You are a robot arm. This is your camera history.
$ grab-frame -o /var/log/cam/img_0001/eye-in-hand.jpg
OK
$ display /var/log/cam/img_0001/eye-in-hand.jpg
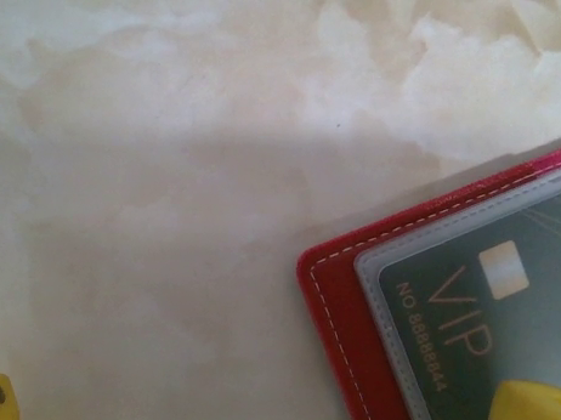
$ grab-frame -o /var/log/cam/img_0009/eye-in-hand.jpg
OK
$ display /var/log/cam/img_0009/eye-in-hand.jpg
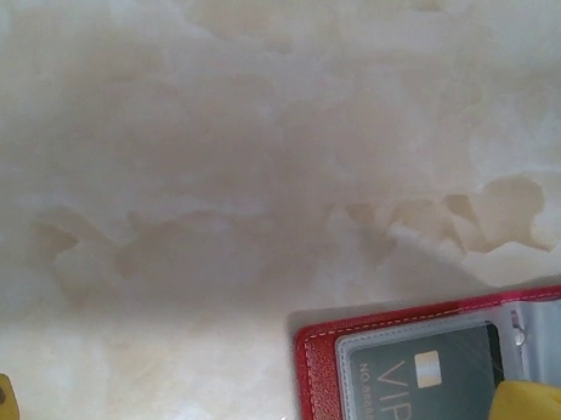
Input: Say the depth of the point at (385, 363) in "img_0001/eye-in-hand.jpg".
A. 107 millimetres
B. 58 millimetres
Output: A.
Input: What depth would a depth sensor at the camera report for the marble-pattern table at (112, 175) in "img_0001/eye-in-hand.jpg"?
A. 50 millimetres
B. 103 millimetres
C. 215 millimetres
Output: B.
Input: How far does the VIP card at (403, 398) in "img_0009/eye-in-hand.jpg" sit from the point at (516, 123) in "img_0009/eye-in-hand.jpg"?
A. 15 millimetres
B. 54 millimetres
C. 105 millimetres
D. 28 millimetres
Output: C.
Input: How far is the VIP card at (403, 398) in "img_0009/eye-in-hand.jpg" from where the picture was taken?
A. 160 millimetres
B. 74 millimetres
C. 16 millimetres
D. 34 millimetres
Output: A.
